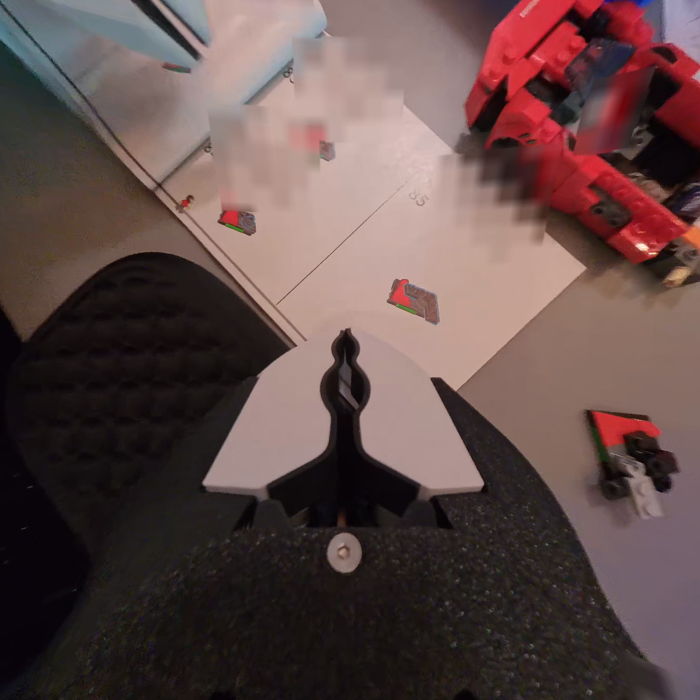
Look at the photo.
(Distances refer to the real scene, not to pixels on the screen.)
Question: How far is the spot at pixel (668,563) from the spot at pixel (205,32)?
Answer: 297 millimeters.

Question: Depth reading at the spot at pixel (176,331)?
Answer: 135 millimeters.

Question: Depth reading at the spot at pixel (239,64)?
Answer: 161 millimeters.

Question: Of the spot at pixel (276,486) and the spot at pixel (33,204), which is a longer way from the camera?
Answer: The spot at pixel (33,204).

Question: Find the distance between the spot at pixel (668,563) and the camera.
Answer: 130 millimeters.

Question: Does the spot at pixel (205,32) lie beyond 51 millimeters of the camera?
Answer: Yes.

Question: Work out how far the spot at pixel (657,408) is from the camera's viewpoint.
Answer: 136 millimeters.

